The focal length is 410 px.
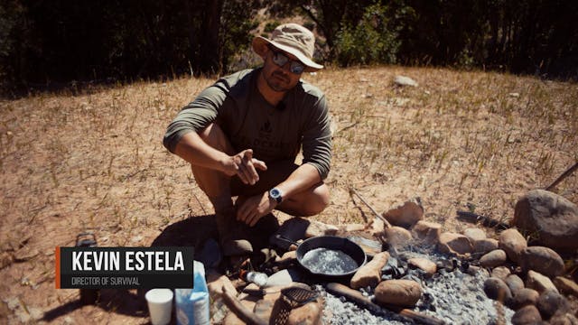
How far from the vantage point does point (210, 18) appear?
12016 millimetres

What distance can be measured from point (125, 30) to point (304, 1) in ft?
23.1

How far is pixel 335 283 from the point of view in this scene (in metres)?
2.75

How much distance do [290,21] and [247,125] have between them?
23.1 meters

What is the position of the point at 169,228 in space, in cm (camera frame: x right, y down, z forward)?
(-102, 57, 349)

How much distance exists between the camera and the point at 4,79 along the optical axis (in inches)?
425

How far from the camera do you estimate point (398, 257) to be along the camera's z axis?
3006mm

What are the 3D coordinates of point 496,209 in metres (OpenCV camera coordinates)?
(1.96, 0.45, 3.88)

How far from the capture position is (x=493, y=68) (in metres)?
11.6

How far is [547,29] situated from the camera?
12.4 m

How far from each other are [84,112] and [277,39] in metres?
4.24

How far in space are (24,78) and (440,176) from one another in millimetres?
11123

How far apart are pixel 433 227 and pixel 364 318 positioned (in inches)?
42.1

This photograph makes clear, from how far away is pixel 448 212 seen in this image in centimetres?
379

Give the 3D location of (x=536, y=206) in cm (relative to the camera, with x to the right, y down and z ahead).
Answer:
(201, 35, 331)

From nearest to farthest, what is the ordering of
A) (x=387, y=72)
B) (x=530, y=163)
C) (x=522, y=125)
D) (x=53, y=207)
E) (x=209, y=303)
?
(x=209, y=303), (x=53, y=207), (x=530, y=163), (x=522, y=125), (x=387, y=72)

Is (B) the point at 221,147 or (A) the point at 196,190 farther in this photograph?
(A) the point at 196,190

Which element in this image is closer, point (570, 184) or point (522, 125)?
point (570, 184)

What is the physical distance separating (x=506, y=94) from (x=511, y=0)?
6946 millimetres

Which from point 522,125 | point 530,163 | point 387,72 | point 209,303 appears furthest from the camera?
point 387,72

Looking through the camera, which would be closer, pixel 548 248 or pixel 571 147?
pixel 548 248

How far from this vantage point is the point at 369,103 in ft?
22.0

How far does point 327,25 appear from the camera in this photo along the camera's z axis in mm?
16453
